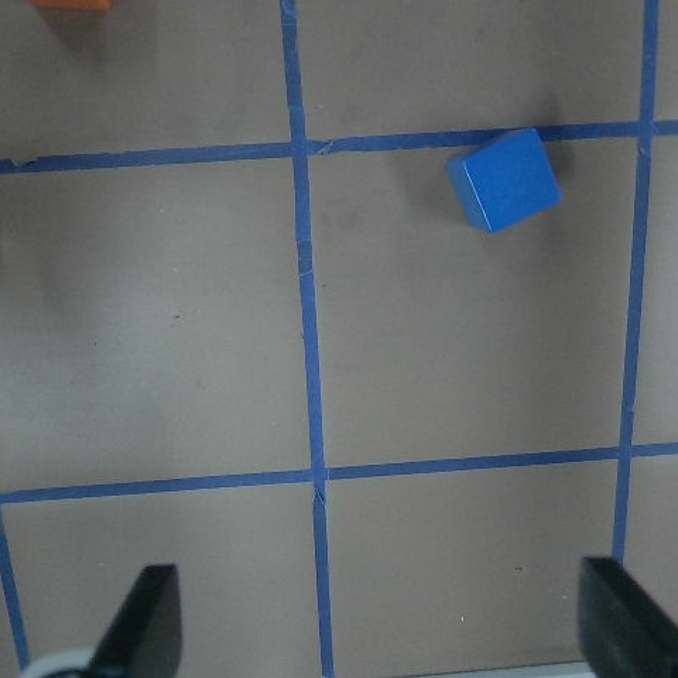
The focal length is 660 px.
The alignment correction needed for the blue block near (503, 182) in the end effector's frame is 9 cm right and 13 cm up.
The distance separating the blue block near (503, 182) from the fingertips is 30 cm.
